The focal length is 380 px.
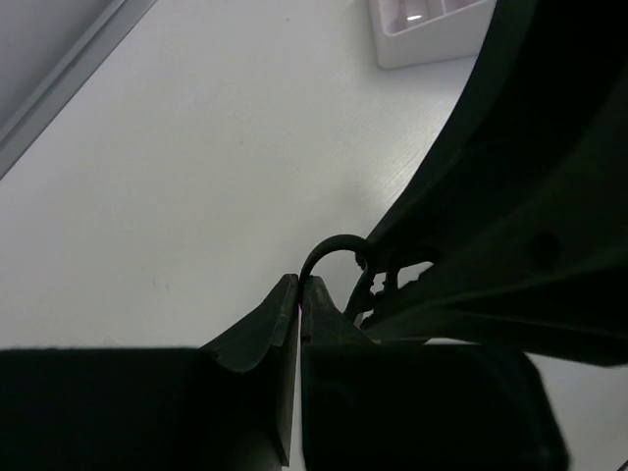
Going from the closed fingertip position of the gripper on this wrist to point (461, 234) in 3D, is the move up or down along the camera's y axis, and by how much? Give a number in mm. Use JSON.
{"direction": "up", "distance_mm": 19}

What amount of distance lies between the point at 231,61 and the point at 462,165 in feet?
1.249

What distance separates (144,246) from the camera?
421 millimetres

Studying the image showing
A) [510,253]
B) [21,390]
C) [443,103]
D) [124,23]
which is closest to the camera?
[21,390]

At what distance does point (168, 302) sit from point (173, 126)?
0.194m

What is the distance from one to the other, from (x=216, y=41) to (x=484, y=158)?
40.2 cm

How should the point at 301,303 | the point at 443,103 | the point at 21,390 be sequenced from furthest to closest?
the point at 443,103, the point at 301,303, the point at 21,390

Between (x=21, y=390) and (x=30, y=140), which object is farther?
(x=30, y=140)

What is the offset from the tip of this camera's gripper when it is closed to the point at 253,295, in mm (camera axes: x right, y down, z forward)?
(-61, 43, 261)

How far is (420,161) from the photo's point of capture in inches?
15.75

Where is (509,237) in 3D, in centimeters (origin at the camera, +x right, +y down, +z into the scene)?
(4.1, -0.1, 8.1)

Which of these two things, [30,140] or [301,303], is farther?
[30,140]

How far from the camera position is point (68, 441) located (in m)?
0.030

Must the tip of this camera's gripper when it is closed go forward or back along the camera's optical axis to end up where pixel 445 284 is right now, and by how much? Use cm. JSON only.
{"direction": "back", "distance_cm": 5.1}

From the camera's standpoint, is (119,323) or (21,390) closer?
(21,390)

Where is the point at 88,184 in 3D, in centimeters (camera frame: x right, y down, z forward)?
(-25.6, -6.3, 42.7)

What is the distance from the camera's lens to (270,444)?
71 millimetres

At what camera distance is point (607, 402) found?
1.253ft

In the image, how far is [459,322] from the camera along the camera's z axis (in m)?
0.109

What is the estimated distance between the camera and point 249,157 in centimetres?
41.4

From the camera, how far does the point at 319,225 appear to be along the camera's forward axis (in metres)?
0.407

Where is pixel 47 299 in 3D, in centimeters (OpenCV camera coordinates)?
(-30.4, 6.7, 42.8)

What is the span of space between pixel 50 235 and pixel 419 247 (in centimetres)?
44.6

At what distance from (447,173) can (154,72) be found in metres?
0.418

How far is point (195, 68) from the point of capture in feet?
1.379

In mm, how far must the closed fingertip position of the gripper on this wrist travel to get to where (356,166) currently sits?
277

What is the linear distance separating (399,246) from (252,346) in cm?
7.7
